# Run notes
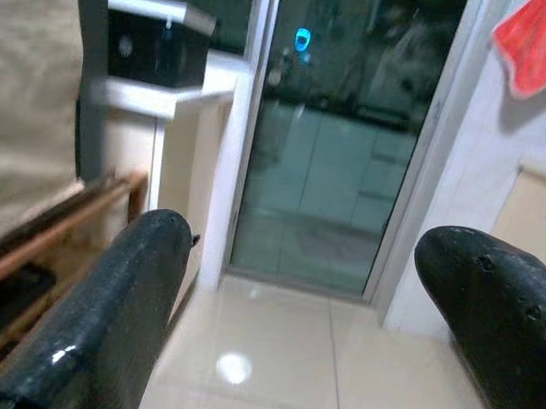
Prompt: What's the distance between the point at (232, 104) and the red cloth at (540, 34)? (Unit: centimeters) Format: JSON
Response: {"result_cm": 79.5}

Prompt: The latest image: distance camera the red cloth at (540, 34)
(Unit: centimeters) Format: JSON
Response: {"result_cm": 86.2}

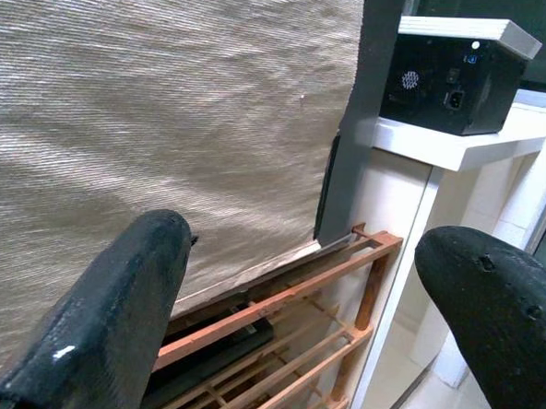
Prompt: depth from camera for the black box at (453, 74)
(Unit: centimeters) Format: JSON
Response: {"result_cm": 55.8}

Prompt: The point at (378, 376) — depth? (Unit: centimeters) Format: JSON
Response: {"result_cm": 71.7}

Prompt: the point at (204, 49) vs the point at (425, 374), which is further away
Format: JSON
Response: {"result": "point at (425, 374)"}

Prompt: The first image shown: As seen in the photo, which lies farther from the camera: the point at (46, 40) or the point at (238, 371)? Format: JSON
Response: {"result": "point at (238, 371)"}

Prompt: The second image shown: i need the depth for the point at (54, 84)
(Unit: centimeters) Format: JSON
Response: {"result_cm": 19.4}

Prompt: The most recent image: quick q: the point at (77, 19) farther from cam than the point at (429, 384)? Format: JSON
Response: {"result": false}

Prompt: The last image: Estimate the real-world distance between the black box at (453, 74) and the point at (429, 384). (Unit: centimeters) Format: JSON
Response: {"result_cm": 83.2}

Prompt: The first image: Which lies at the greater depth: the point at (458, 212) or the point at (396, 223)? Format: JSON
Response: {"result": "point at (396, 223)"}

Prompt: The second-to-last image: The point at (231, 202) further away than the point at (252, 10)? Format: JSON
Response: {"result": true}

